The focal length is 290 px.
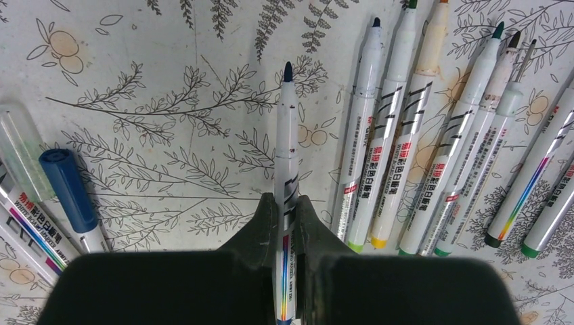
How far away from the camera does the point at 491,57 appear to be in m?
0.13

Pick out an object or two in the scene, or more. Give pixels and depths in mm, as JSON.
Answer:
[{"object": "blue-capped pen", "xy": [68, 190], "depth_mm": 132}, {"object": "uncapped pen", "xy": [287, 135], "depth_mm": 116}]

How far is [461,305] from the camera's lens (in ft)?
0.10

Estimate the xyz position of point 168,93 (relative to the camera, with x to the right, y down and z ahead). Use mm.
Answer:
(-54, -32, 129)

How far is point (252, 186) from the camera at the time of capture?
155 mm

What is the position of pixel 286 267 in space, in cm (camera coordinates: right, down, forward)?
(-0.1, 4.3, 12.4)

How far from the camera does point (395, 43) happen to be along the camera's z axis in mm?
127

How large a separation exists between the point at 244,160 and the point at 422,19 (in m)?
0.10

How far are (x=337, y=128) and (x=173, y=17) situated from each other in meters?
0.09

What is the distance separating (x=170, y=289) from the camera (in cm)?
3.2

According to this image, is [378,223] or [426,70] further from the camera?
[378,223]

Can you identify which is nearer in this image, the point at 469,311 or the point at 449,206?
the point at 469,311

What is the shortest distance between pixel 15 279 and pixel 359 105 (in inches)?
8.28

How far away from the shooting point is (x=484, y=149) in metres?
0.15

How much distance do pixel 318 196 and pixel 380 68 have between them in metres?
0.07

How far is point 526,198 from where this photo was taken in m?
0.17

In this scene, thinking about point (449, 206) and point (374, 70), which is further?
point (449, 206)

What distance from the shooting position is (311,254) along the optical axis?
0.07 metres
